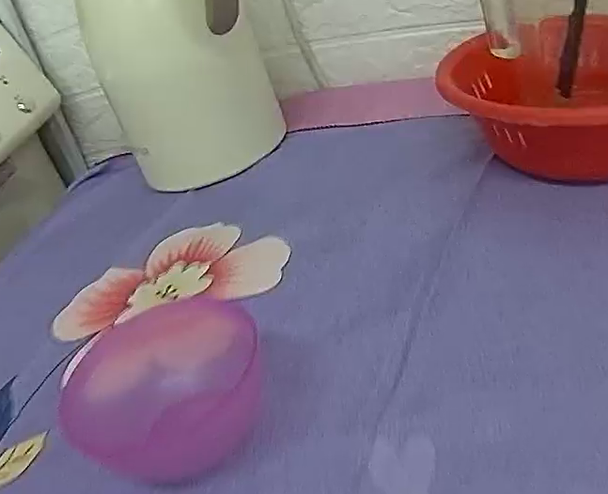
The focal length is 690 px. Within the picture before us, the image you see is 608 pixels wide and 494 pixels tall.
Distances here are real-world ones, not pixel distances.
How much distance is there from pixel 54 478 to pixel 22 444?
0.142 ft

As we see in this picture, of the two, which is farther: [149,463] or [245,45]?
[245,45]

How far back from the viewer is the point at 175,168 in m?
0.559

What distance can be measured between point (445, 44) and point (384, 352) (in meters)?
0.331

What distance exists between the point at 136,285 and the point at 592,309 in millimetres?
289

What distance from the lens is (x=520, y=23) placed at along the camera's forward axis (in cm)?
39.6

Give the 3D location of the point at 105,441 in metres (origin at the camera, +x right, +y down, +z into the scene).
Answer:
(-0.086, 0.082, 0.285)

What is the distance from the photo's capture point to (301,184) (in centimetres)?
50.9

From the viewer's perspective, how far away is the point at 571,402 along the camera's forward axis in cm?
27.5

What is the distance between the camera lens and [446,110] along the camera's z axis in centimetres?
53.9

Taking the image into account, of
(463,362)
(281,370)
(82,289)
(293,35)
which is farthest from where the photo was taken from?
(293,35)

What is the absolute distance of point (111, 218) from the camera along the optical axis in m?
0.568

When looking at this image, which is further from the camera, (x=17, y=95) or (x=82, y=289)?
(x=17, y=95)

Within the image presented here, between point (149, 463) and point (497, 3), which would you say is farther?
point (497, 3)

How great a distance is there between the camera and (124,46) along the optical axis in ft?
1.665

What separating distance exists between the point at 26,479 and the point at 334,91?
42.3cm

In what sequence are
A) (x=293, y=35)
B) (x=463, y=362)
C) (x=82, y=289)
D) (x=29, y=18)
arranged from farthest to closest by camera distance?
1. (x=29, y=18)
2. (x=293, y=35)
3. (x=82, y=289)
4. (x=463, y=362)

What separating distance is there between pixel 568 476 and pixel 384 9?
1.421 feet

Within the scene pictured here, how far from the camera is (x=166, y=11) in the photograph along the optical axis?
0.493m

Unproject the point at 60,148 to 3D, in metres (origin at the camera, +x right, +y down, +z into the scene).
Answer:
(-0.276, -0.120, 0.766)

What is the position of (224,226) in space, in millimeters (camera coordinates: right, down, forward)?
(-56, -15, 491)

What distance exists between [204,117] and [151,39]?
0.075 metres

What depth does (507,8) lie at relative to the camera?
1.231ft
